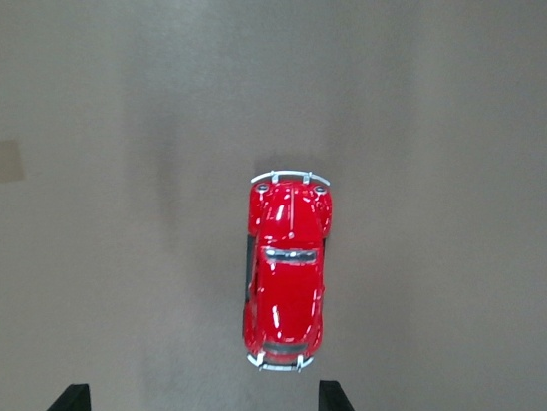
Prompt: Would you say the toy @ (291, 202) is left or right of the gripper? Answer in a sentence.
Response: Relative to the end effector, the toy @ (291, 202) falls on the right.

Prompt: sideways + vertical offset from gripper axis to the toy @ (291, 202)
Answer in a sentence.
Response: In the tool frame, pointing the fingers straight at the toy @ (291, 202) calls for a shift of 4.1 cm to the right and 8.0 cm up.

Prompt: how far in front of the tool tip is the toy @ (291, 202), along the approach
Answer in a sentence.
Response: For the fingertips to be even with the toy @ (291, 202), the arm must advance 4.0 cm.

